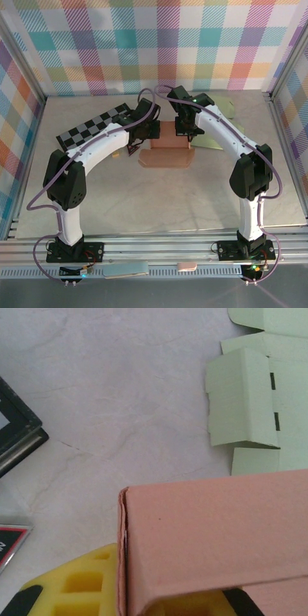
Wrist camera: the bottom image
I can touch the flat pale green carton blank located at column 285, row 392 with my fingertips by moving 16.7 centimeters to the right, 2.3 centimeters up and 20.3 centimeters forward.
